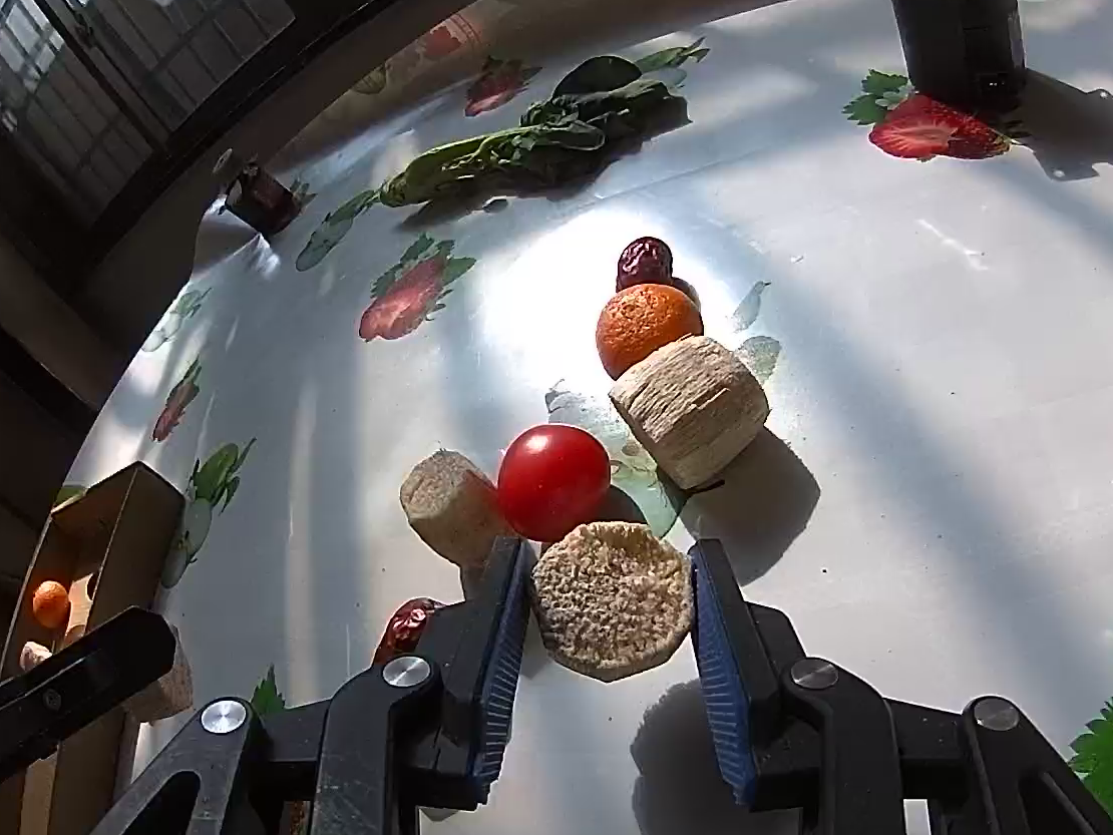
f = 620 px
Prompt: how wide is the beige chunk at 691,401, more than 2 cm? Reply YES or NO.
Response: YES

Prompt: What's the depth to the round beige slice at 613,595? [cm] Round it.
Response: 11 cm

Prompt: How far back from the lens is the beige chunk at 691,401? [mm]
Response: 146 mm

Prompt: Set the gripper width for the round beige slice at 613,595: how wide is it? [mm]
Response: 29 mm

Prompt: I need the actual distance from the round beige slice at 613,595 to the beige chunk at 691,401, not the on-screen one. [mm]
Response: 55 mm

